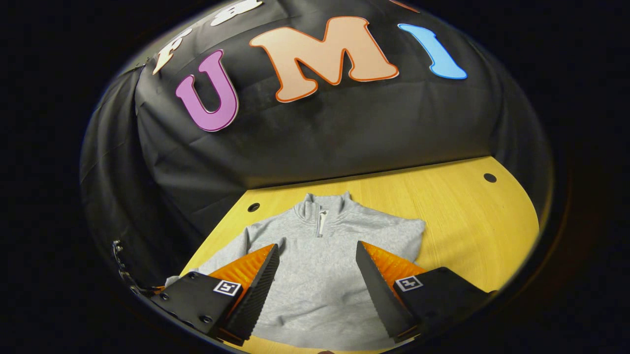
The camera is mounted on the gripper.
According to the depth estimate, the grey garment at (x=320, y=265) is 0.25 meters from the camera.
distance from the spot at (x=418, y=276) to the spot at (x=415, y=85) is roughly 0.51 meters
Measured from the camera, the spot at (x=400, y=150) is 0.44 meters away.
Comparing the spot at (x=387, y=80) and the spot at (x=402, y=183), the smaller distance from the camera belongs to the spot at (x=387, y=80).
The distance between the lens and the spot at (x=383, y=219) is 0.31 meters.
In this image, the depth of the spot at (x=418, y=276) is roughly 0.06 meters.
